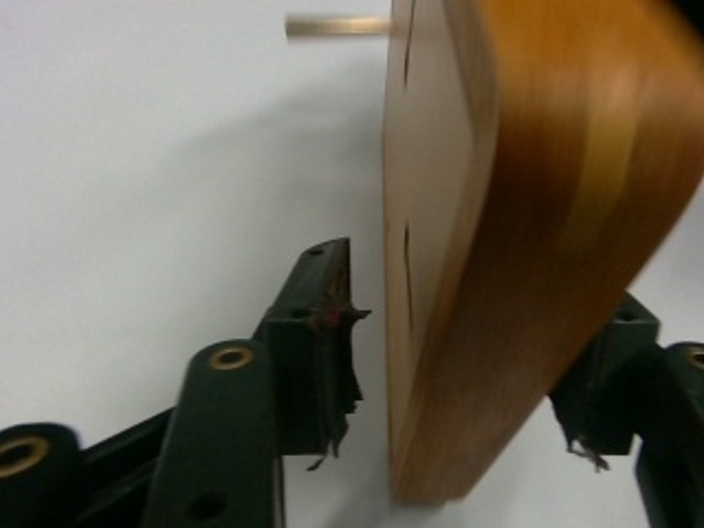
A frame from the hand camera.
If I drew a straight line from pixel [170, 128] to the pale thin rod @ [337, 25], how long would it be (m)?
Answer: 0.102 m
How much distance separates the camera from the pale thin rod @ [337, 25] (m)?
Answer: 0.249 m
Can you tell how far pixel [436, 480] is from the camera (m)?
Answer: 0.099 m
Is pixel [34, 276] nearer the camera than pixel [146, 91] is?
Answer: yes
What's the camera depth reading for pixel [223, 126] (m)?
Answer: 0.224 m
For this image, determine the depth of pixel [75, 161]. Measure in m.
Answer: 0.198 m
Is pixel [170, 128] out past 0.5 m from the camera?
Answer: no
